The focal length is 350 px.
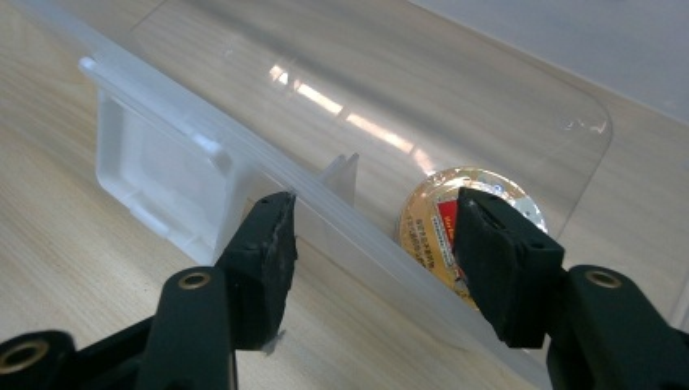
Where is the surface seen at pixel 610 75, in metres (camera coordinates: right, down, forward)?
(0.171, -0.077, 0.224)

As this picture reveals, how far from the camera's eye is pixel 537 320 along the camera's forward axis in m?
0.071

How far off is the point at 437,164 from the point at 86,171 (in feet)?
0.690

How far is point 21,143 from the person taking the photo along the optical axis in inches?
8.64

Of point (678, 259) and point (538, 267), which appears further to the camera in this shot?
point (678, 259)

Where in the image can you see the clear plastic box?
(488,114)

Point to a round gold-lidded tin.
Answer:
(454, 220)

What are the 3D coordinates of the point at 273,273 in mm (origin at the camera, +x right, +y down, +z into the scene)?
(-15, 17, 75)

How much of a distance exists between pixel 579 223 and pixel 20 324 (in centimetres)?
30.4

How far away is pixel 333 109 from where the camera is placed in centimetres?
22.1

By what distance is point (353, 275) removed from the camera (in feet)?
0.614

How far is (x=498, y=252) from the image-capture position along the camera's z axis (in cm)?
7.6

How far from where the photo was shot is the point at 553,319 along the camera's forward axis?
69 mm

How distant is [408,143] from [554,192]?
0.286 feet

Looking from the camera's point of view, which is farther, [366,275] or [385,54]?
[385,54]

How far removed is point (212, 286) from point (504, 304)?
0.193ft

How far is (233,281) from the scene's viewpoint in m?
0.070

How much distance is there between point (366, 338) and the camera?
0.177 metres

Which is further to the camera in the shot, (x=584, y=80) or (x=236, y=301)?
(x=584, y=80)
